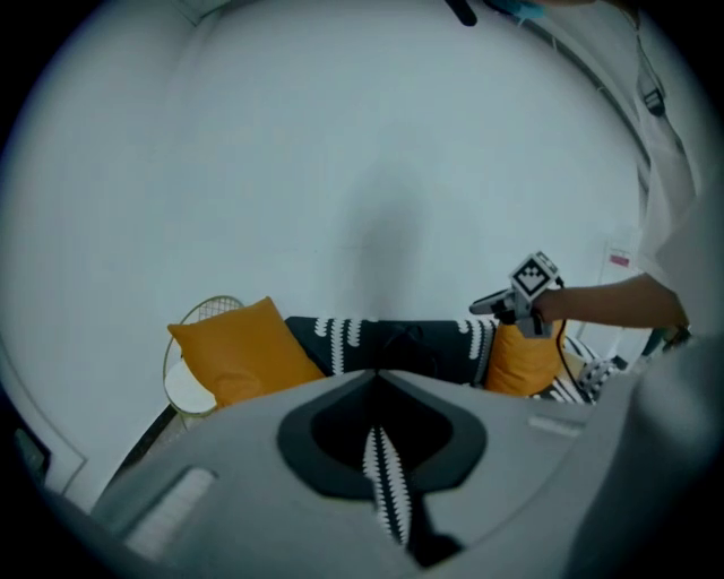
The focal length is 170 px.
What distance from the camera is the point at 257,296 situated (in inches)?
28.83

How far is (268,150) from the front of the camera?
0.545 meters

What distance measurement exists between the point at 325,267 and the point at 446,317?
0.592 meters

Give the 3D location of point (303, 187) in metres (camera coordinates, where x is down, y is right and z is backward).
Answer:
(-0.408, -0.252, -0.604)

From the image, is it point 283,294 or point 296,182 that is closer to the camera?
point 296,182

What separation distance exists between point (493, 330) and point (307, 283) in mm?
1031

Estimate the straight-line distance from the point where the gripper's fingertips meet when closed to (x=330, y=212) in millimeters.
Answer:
654

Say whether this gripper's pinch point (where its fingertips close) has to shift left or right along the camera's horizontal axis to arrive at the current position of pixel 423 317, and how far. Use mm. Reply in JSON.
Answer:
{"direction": "right", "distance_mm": 251}

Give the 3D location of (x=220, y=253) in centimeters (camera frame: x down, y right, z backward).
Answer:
(-16.8, -70.4, -66.6)

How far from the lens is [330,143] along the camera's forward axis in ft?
1.813

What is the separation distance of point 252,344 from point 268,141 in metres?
0.812

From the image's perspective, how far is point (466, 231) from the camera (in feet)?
2.160

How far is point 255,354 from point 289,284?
1.088ft

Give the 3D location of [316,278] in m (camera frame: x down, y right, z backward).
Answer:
(-0.042, -0.214, -0.709)

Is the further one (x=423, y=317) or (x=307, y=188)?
(x=423, y=317)

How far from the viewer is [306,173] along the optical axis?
23.13 inches

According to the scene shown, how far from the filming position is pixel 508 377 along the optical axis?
0.706 metres

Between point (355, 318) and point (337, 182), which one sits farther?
point (355, 318)

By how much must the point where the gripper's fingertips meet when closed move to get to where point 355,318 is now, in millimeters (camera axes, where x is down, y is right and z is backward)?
(79, -55, -640)

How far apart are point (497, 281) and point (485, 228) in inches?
10.26

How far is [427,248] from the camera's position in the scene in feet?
2.220

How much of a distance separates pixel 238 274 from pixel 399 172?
0.846m

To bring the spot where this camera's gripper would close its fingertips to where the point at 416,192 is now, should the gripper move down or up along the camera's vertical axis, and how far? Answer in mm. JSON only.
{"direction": "up", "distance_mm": 439}

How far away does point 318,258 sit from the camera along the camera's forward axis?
68.6 centimetres

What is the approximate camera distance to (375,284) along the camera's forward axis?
0.715 metres
